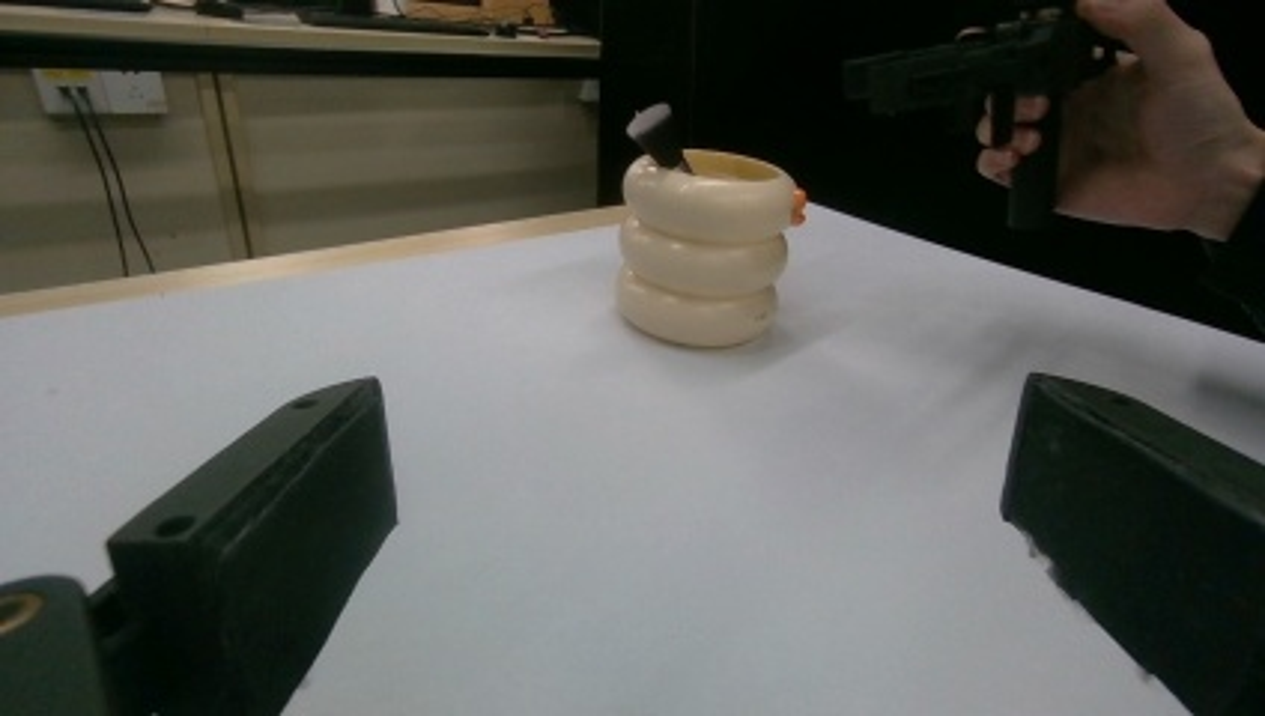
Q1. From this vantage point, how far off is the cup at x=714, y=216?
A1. It's roughly 34.3 centimetres from the lens.

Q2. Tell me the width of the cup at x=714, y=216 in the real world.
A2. 9.5 centimetres, roughly.

